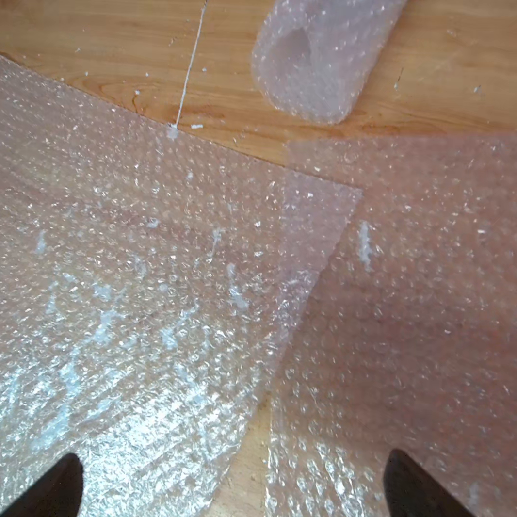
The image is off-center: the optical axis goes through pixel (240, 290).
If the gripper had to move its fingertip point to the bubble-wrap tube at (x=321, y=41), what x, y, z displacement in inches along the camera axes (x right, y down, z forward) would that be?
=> (2.0, -7.3, 3.9)
